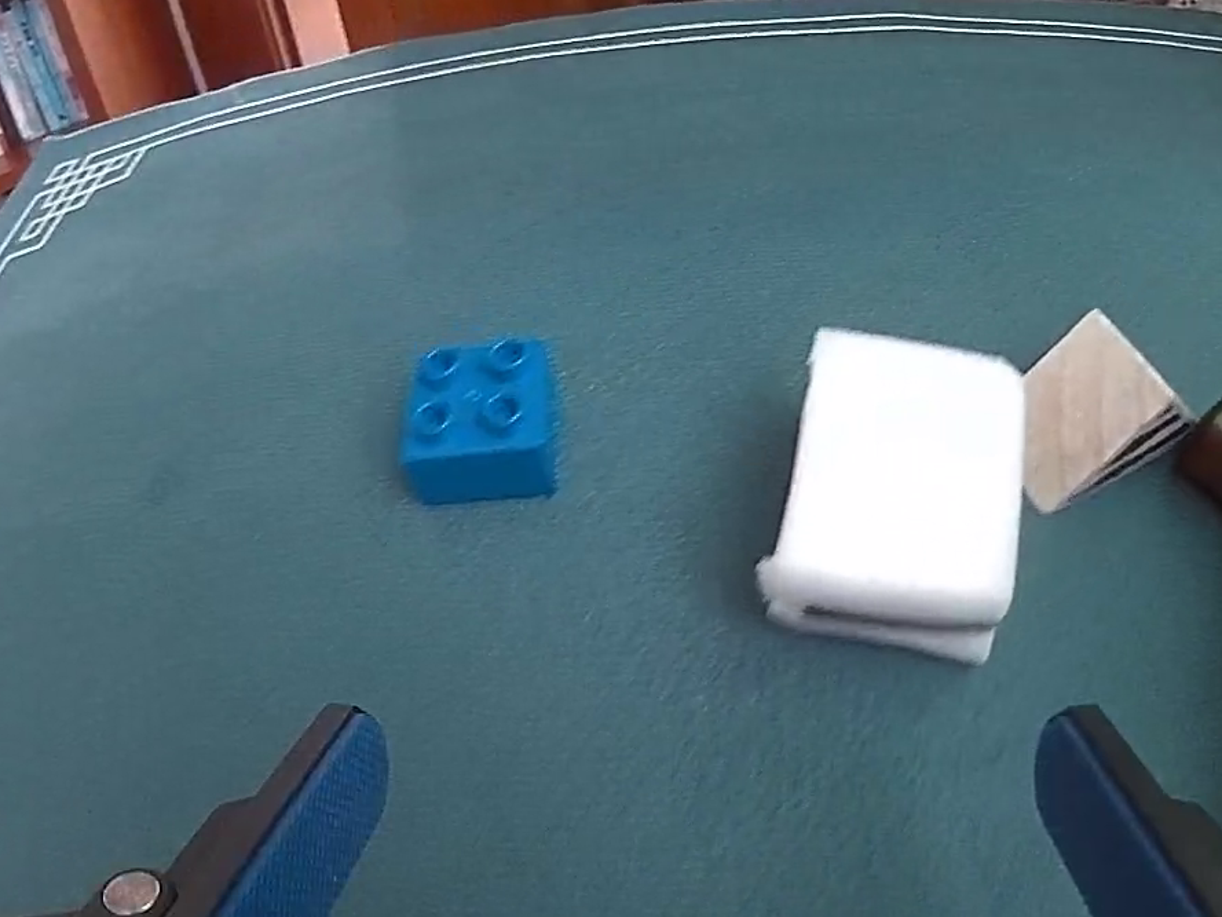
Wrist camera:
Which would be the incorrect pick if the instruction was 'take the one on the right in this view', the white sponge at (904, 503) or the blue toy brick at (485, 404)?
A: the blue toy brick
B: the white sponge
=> A
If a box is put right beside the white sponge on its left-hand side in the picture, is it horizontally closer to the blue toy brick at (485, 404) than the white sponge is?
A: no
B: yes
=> B
